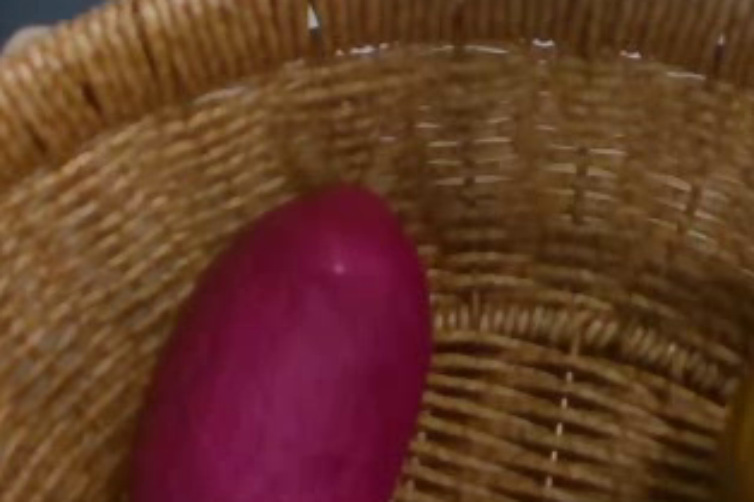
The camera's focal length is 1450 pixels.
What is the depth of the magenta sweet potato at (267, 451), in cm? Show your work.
True size ≈ 4.5 cm
Edge pixels: (140, 412), (392, 490)
Apparent size = √((392 - 140)² + (490 - 412)²) = 264 px
Distance from the camera = focal length · true size / apparent size = 1450 · 4.5 / 264 = 24.7 cm
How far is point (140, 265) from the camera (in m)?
0.28
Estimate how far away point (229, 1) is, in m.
0.24
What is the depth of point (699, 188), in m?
0.27
